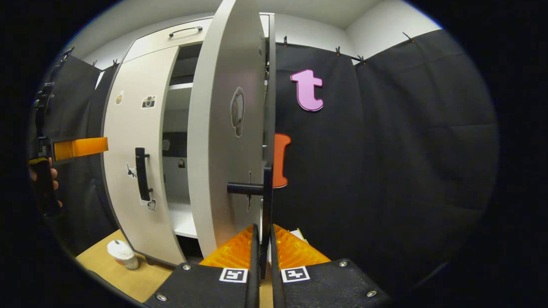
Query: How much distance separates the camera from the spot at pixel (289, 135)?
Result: It's 86.1 centimetres away.
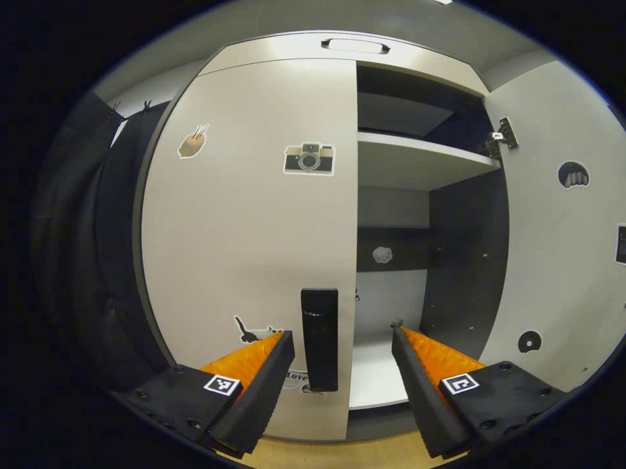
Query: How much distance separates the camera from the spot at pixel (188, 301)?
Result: It's 19.3 centimetres away.
